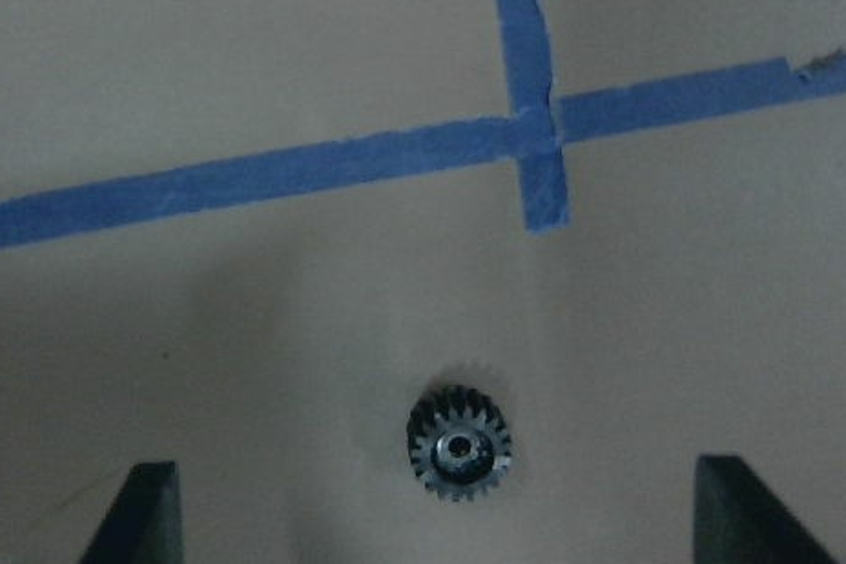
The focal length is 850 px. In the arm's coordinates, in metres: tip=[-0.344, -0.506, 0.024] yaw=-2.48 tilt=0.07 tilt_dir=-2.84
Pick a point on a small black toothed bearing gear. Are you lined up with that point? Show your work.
Small black toothed bearing gear: pixel (456, 429)
Going straight down, the gripper lands at: (419, 430)
Gap right in the image ≈ 0.008 m
Gap up in the image ≈ 0.000 m
Image right, in the arm's axes = (cos(yaw), sin(yaw)) = (cos(-2.48), sin(-2.48)) = (-0.789, -0.614)
Image up, in the arm's axes = (-sin(yaw), cos(yaw)) = (0.614, -0.789)
Move = gap right × image right + gap up × image up = 0.008 × (-0.789, -0.614) + 0.000 × (0.614, -0.789) = (-0.006, -0.005) m
Goal = tip + move = (-0.344, -0.506) + (-0.006, -0.005) = (-0.350, -0.511) m
Distance to move = √((-0.006)² + (-0.005)²) = 0.008 m
Lined up (within 0.02 m)? 0.008 < 0.02, so yes
